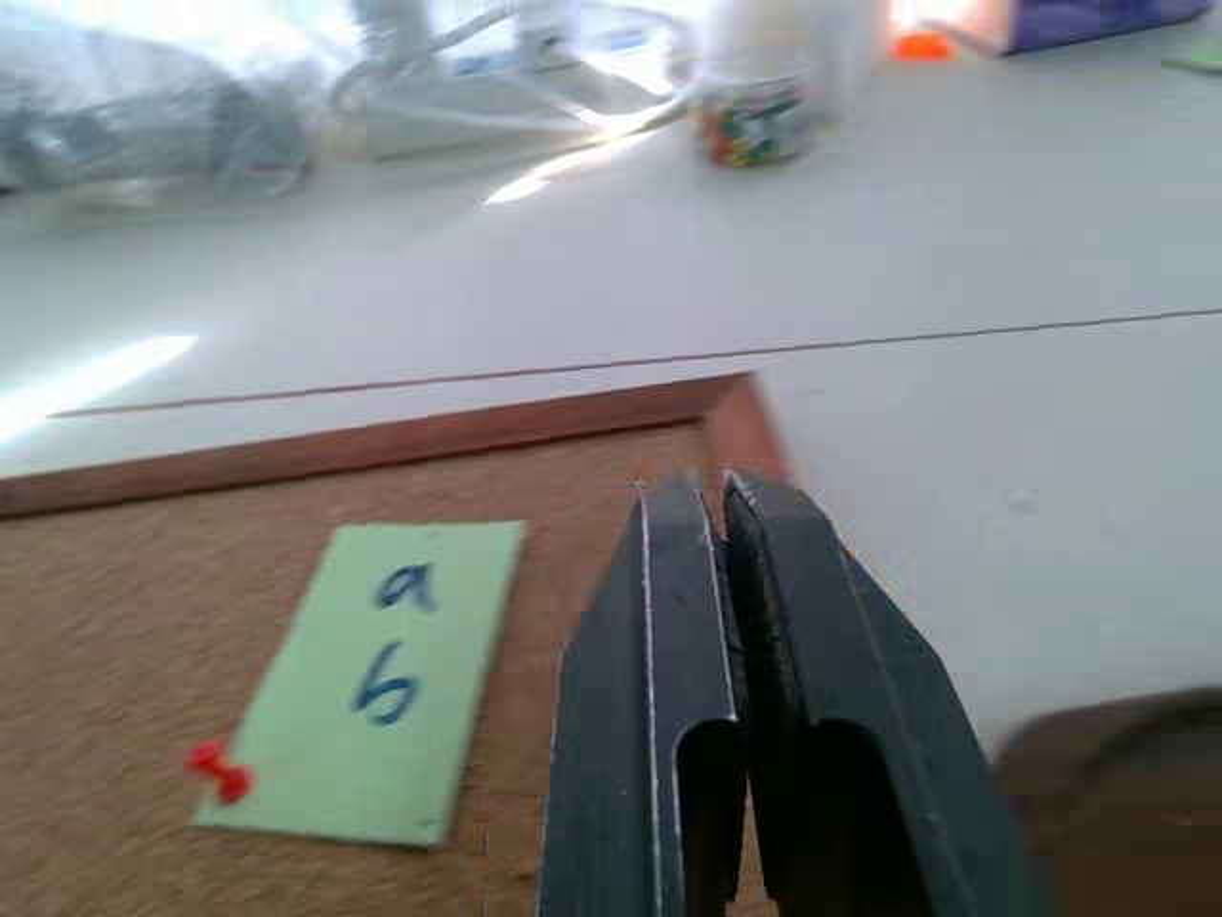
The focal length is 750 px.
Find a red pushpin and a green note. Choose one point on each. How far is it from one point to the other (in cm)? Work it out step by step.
Red pushpin: at (205, 759), depth ≈ 14.7 cm
Green note: at (354, 734), depth ≈ 15.8 cm
Gap in the image plane ≈ 2.6 cm
Depth gap = 15.8 - 14.7 = 1.1 cm
Total distance = √(gap in the image plane² + depth gap²) = √(2.6² + 1.1²) = 2.8 cm
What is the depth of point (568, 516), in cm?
20.0
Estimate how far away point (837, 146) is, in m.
0.394
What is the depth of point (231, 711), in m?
0.167
